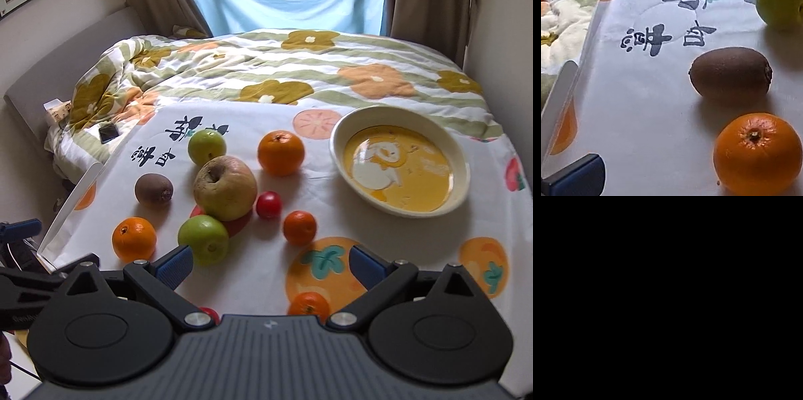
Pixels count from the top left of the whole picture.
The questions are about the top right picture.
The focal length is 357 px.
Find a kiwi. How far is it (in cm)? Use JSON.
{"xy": [730, 73], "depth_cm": 27.4}
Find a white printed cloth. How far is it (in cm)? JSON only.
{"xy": [653, 118], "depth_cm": 29.5}
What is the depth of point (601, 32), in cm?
38.1
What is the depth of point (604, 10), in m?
0.41
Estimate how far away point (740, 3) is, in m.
0.38
